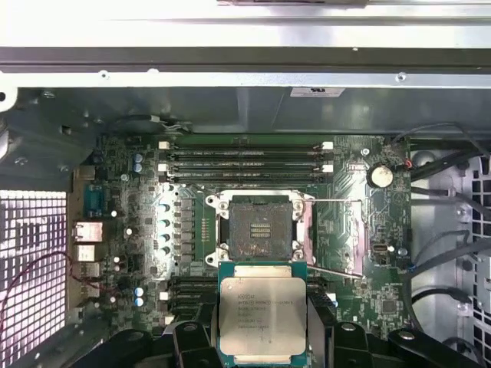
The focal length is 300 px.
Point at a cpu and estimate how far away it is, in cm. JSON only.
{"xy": [262, 314], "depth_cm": 14.4}
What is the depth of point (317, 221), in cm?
28.7
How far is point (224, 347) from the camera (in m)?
0.145
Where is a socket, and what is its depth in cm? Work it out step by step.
Location: (260, 231)
Edge pixels: (230, 231), (291, 231)
Size in the image = 291 - 230 = 61 px
Actual size ≈ 5.7 cm
Distance from the camera = focal length · actual size / size in the image = 300 · 5.7 / 61 = 28.0 cm
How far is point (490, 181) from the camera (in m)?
0.269
